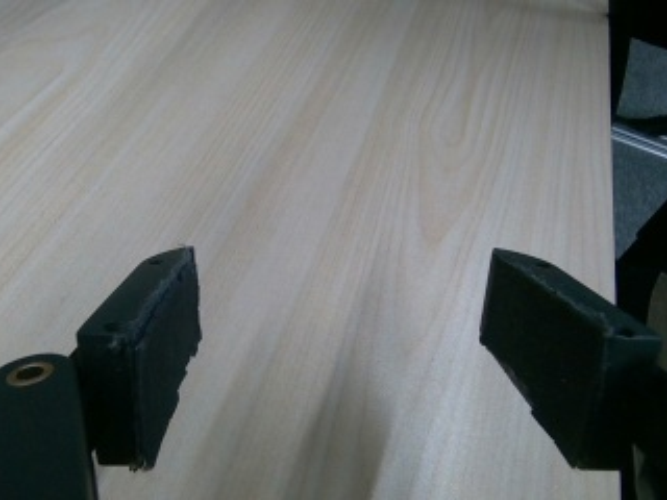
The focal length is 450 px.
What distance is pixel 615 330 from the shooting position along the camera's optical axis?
7.0 centimetres

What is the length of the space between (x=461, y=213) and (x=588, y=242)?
51 millimetres

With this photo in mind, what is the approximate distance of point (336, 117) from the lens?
190mm

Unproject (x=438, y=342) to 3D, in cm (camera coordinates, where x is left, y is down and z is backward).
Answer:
(-3.3, 3.0, -14.7)

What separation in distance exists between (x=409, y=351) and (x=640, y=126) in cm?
132.5

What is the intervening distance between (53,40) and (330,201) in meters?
0.139

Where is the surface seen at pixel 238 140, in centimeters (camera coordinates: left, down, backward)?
(3.7, -4.3, -17.4)

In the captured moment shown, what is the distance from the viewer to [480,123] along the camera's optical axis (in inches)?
8.07

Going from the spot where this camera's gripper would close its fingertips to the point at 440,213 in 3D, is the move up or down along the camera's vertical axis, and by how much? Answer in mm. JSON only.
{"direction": "up", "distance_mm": 20}

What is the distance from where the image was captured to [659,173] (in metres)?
1.139

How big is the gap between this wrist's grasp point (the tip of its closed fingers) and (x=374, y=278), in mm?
43

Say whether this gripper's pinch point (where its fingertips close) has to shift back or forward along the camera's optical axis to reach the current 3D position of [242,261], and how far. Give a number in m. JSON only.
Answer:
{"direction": "forward", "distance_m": 0.035}

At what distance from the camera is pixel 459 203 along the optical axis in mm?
179

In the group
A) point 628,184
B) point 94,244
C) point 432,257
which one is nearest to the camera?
point 94,244

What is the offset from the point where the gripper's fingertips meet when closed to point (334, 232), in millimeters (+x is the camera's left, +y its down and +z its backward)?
(2, -13, -48)

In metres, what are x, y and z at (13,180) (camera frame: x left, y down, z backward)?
(0.109, -0.024, -0.146)

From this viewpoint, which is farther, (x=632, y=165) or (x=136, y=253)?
(x=632, y=165)

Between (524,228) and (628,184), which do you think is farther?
(628,184)

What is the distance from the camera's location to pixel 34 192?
0.475 feet

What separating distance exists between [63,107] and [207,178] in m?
0.065

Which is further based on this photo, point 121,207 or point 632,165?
point 632,165

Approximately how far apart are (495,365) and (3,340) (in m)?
0.147

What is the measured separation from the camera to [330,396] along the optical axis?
131 mm

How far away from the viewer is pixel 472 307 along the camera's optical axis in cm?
15.6

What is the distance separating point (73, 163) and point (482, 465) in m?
0.164

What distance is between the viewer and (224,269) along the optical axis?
0.145m

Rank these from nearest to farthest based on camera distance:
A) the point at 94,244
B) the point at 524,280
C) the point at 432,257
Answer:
the point at 524,280, the point at 94,244, the point at 432,257
